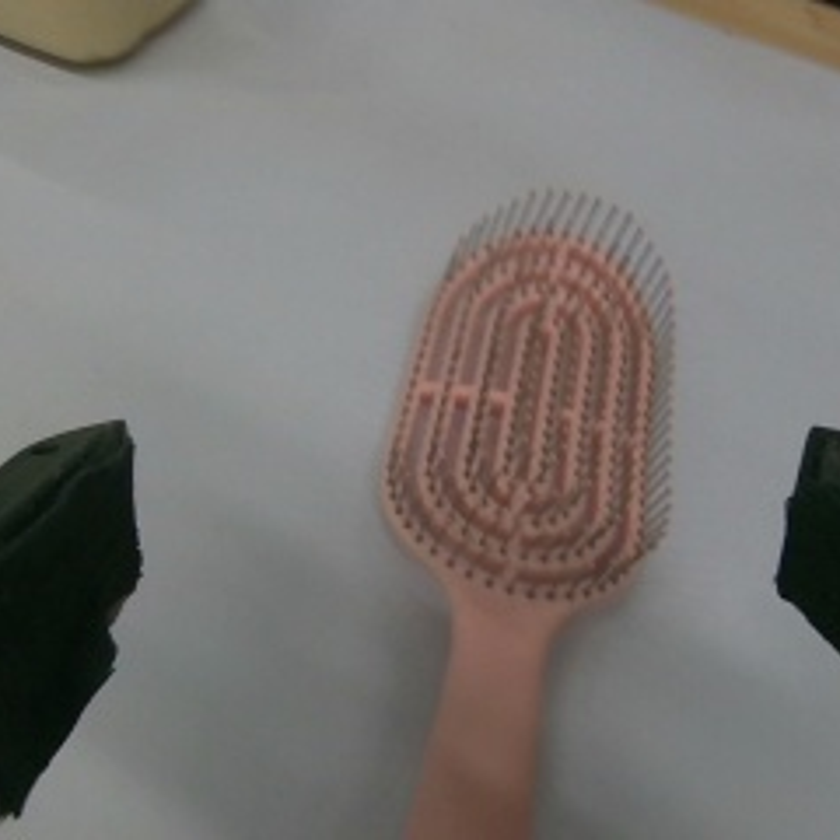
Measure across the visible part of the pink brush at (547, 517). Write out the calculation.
Physical size ≈ 7.7 cm
Edges: (386, 513), (666, 520)
Size in pixels = √((666 − 386)² + (520 − 513)²) = 280 px
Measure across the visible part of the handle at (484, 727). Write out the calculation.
Physical size ≈ 2.1 cm
Edges: (436, 722), (537, 733)
Size in pixels = √((537 − 436)² + (733 − 722)²) = 102 px
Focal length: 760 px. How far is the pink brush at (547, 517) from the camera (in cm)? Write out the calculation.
Distance from the camera = focal length × physical size / size in pixels = 760 × 7.7 / 280 = 20.9 cm
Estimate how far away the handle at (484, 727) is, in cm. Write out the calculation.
Distance from the camera = focal length × physical size / size in pixels = 760 × 2.1 / 102 = 15.6 cm
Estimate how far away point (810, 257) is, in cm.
26.6
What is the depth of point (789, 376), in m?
0.236
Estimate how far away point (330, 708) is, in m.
0.173
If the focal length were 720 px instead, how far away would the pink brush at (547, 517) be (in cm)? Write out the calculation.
Distance from the camera = focal length × physical size / size in pixels = 720 × 7.7 / 280 = 19.8 cm
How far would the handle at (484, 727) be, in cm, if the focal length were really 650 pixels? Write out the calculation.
Distance from the camera = focal length × physical size / size in pixels = 650 × 2.1 / 102 = 13.4 cm
